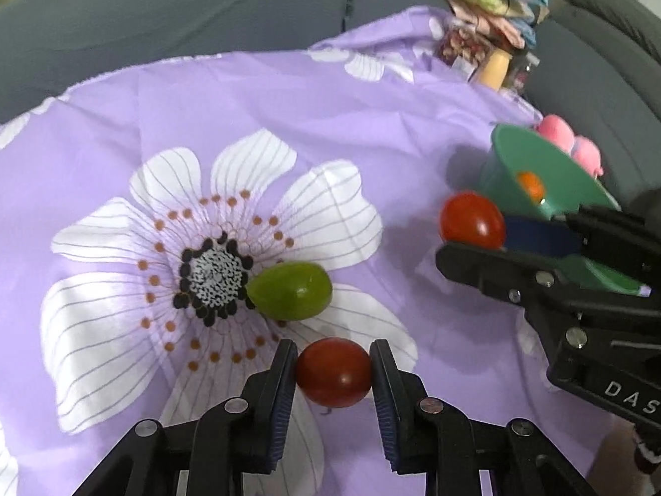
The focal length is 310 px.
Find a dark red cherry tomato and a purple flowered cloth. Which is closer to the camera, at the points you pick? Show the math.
Dark red cherry tomato: pixel (334, 379), depth ≈ 10.2 cm
Purple flowered cloth: pixel (387, 137), depth ≈ 28.9 cm
Depths: 10.2 < 28.9
Closer to the camera: dark red cherry tomato
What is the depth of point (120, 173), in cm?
17.9
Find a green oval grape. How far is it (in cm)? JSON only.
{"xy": [290, 291], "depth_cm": 15.8}
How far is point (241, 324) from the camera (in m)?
0.16
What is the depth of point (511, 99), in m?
0.61
